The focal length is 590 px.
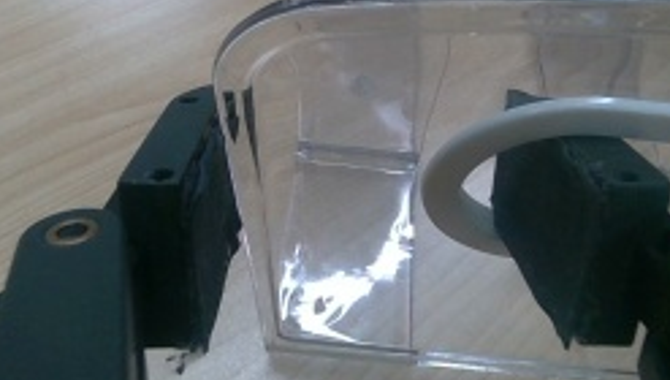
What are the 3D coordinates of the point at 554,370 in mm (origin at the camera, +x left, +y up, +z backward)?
(-69, -56, -190)

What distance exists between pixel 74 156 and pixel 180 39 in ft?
0.234

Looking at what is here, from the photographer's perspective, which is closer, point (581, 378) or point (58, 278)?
point (58, 278)

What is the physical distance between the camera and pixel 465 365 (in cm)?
19.0

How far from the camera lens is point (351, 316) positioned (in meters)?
0.198

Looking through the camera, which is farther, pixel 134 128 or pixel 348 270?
pixel 134 128

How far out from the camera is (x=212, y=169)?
3.51 inches

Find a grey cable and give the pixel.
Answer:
[625,128]

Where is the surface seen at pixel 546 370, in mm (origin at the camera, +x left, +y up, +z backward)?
(-66, -56, -190)

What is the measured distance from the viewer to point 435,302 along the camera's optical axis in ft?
0.657

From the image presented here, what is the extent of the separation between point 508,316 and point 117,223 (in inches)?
6.01

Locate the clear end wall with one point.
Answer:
(351, 169)

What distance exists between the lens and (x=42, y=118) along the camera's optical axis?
0.236 m

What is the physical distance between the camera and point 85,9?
269 millimetres

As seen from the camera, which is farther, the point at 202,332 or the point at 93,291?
the point at 202,332

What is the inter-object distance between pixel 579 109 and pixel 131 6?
0.237 meters

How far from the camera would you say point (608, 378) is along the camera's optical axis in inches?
7.44

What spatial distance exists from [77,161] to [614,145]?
198mm

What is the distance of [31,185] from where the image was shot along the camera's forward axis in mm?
220
